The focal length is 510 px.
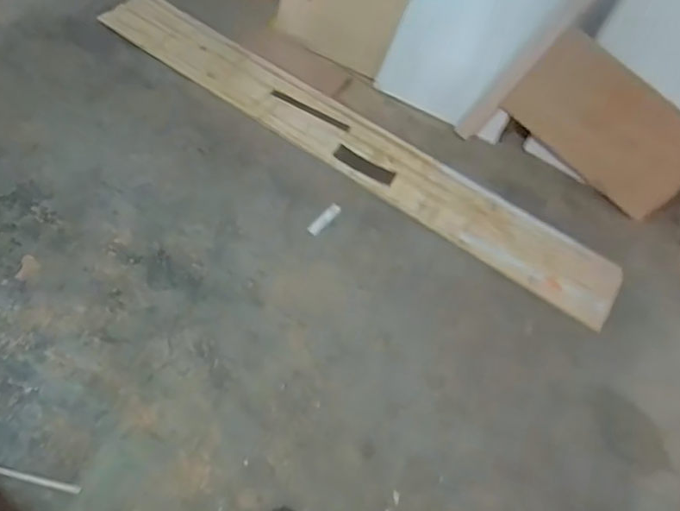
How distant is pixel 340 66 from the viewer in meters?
2.625

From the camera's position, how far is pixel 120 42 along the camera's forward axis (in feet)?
7.859

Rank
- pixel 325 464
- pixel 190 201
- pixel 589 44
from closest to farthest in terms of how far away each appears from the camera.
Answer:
pixel 325 464, pixel 190 201, pixel 589 44

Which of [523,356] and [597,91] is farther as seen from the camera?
[597,91]

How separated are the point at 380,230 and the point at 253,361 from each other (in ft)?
2.169

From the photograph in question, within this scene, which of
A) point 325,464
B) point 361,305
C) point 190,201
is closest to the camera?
point 325,464

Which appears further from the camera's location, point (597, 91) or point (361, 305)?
point (597, 91)

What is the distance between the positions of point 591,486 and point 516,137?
1434mm

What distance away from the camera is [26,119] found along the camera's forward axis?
1911mm

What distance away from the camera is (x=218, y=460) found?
1.292 metres

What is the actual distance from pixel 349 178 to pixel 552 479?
3.943ft

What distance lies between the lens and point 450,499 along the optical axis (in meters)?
1.341

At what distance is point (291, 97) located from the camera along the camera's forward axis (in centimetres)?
226.9

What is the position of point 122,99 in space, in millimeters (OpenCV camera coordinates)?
(-892, -638, 2042)

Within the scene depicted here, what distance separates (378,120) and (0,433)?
1846 millimetres

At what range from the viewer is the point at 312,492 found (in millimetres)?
1326

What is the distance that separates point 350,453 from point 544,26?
72.20 inches

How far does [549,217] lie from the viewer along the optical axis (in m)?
2.167

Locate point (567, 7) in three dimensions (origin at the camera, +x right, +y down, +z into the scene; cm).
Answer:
(90.3, -98.7, 207.7)

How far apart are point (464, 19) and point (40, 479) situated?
2.259 m

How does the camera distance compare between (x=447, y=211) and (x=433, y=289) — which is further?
(x=447, y=211)

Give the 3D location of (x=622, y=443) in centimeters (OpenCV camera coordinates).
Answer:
(91.2, 60.7, 169.8)

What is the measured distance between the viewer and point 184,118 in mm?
2080
